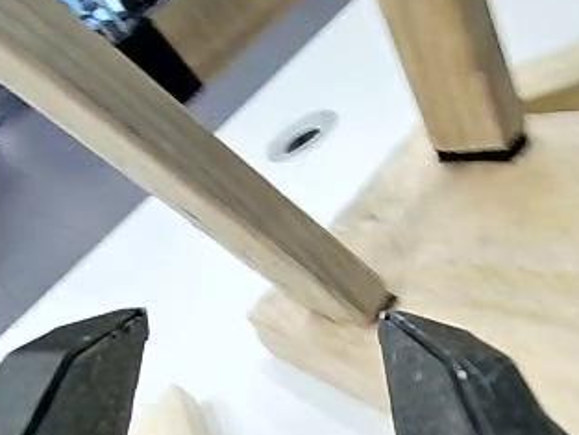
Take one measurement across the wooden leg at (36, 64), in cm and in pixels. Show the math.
Physical size ≈ 2.3 cm
Edge pixels: (17, 91), (72, 14)
Size in pixels = √((72 - 17)² + (91 - 14)²) = 95 px
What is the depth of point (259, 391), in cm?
24.4
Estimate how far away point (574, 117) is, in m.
0.218
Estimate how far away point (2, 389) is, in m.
0.069
